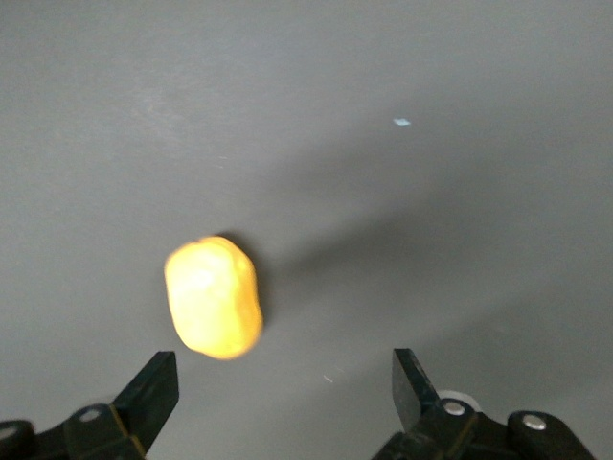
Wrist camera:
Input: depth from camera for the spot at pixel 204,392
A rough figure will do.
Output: Around 33 cm.
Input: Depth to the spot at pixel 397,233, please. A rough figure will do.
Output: Around 30 cm.
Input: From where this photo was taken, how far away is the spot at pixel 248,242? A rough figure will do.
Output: Around 29 cm.
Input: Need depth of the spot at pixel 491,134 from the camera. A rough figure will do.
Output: Around 28 cm.
